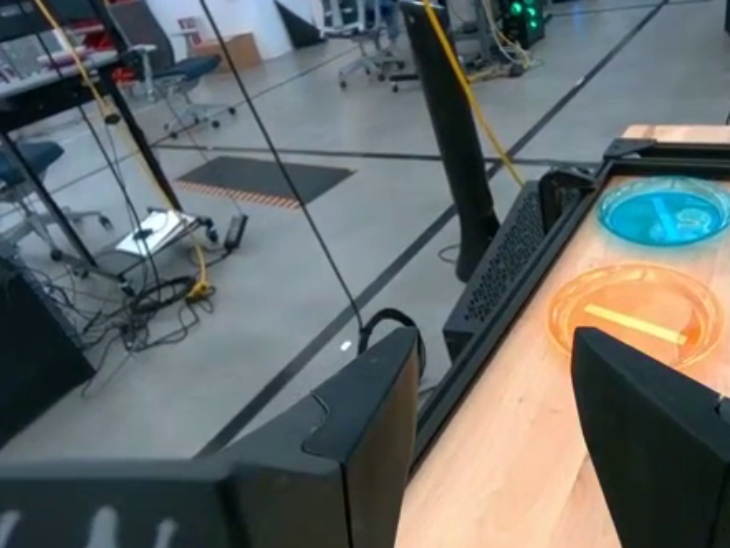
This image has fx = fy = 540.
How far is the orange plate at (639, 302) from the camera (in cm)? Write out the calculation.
Real size ≈ 15.6 cm
Opposite edges: (552, 301), (723, 323)
Size in pixels = √((723 − 552)² + (323 − 301)²) = 172 px
Depth = focal length × real size / size in pixels = 540 × 15.6 / 172 = 49.0 cm
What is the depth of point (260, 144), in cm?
419.9
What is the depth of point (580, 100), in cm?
361.7
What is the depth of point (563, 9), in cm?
601.3
